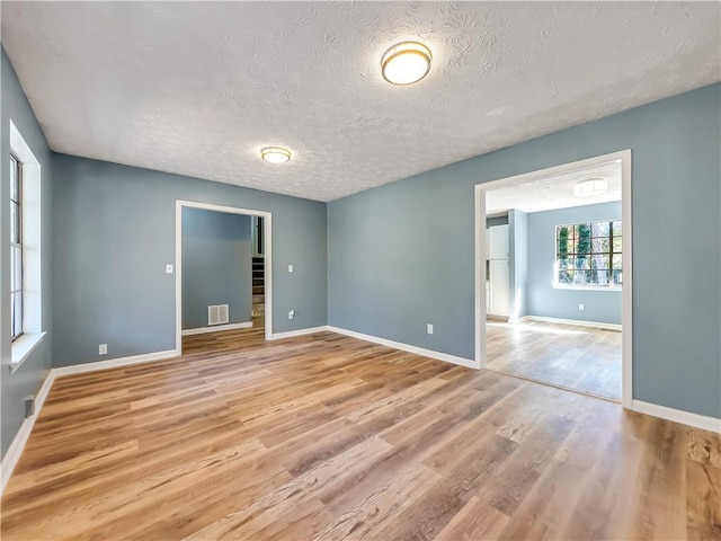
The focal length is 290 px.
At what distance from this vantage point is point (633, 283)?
8.18 feet

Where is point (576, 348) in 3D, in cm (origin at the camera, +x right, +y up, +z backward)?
(325, -118, -440)

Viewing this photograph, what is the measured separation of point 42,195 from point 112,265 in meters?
1.08

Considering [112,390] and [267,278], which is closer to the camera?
[112,390]

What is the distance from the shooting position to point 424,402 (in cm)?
262

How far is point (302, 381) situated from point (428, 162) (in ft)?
9.98

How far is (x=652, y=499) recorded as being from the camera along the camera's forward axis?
152cm

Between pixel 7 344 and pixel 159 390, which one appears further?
pixel 159 390

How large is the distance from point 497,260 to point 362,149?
206 inches

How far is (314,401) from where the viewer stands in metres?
2.66

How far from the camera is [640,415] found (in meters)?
2.38

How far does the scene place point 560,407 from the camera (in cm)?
254

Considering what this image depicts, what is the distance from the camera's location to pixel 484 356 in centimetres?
354

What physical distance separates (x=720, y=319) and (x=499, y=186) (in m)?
2.09

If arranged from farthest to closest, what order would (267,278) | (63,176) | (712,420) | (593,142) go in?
(267,278)
(63,176)
(593,142)
(712,420)

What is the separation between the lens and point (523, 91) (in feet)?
7.23

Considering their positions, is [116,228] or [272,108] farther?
[116,228]

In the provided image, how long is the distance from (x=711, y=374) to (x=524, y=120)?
245 cm

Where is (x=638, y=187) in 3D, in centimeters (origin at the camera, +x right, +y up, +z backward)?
(235, 70, -247)

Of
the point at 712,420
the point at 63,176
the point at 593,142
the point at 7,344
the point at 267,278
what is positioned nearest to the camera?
the point at 7,344

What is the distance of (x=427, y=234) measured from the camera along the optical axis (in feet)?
13.5

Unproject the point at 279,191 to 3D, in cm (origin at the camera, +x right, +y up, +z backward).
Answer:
(-137, 135, -496)

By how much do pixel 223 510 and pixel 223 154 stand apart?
331cm
